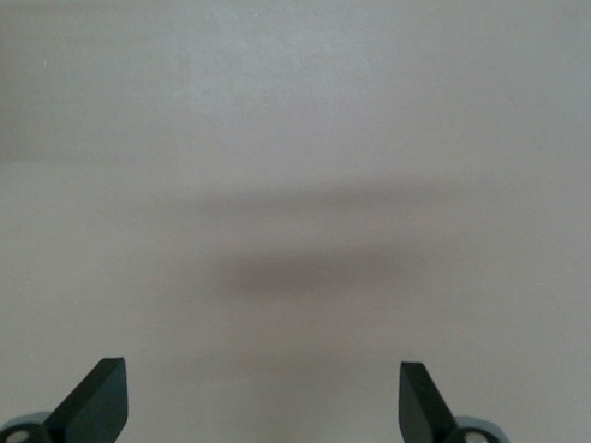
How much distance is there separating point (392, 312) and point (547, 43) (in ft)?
1.21

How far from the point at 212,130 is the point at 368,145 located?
183 millimetres

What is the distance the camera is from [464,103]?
0.54 m

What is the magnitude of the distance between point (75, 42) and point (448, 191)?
46.5 cm

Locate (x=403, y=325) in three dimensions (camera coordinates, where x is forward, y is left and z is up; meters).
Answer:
(0.595, -0.137, -0.133)

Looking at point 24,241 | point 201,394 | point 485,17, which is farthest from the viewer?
point 201,394

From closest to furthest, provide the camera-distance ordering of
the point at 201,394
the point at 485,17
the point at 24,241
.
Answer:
the point at 485,17, the point at 24,241, the point at 201,394

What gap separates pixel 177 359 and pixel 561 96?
1.866 feet

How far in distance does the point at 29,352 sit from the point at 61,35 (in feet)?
1.27

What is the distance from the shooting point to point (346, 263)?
57.5cm

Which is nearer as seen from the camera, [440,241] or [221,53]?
[221,53]

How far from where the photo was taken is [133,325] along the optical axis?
1.922 ft

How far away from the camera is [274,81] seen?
0.53 metres

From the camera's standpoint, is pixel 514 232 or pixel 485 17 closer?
pixel 485 17

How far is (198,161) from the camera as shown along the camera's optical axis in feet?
1.78

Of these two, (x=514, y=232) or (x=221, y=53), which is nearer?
(x=221, y=53)

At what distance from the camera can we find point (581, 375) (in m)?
0.62

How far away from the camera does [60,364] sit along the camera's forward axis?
0.59 m

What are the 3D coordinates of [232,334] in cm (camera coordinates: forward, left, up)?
(59.1, 7.9, -14.2)

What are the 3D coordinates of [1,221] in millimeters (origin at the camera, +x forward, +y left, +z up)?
(554, 351, 0)

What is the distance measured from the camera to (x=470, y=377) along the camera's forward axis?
2.012 ft

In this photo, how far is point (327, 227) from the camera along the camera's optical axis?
0.56 m

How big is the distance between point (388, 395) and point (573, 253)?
29.7 centimetres
